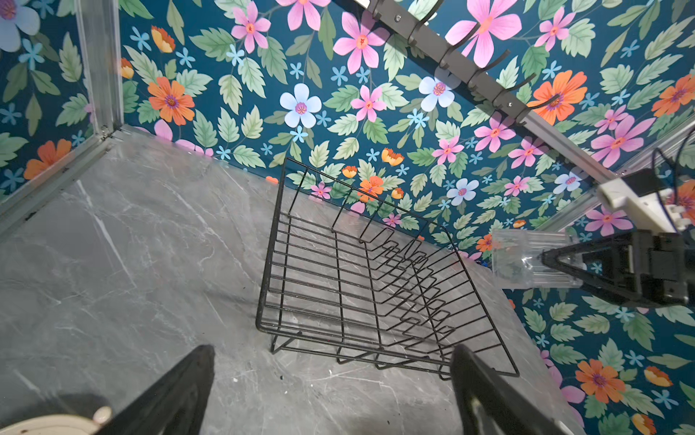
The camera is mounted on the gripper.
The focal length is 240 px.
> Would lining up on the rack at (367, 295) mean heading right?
yes
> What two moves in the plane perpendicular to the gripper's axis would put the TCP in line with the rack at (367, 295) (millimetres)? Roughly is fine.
right 77, down 275
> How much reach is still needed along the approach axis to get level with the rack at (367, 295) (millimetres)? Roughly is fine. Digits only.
331
